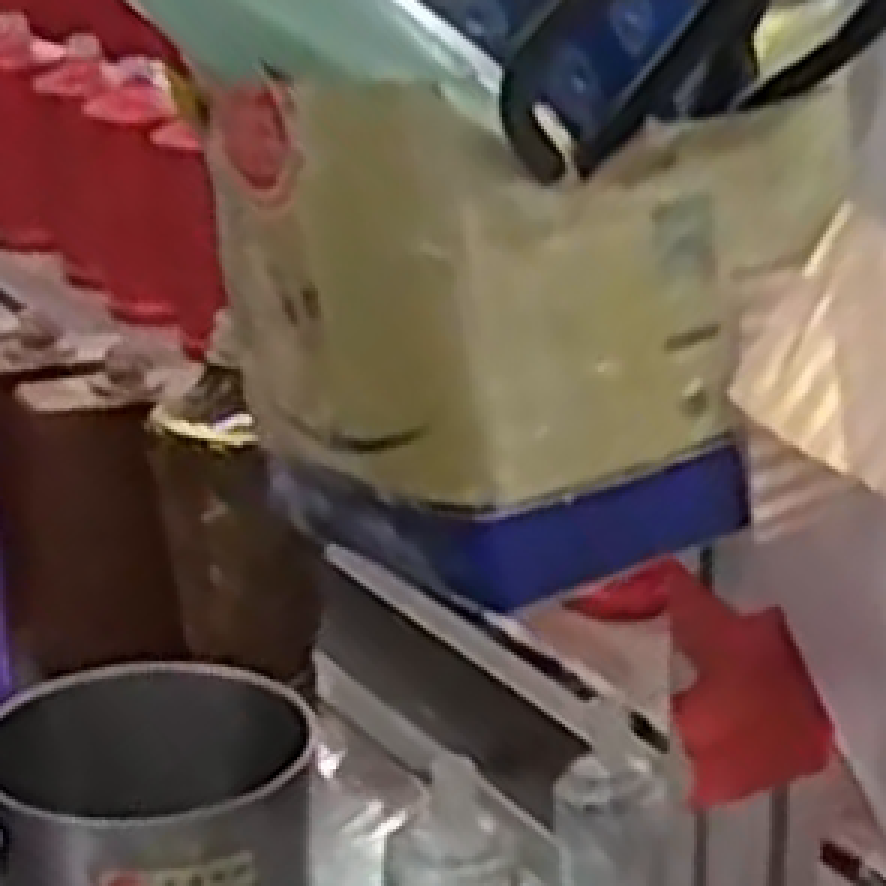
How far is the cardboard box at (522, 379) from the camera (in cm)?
53.9
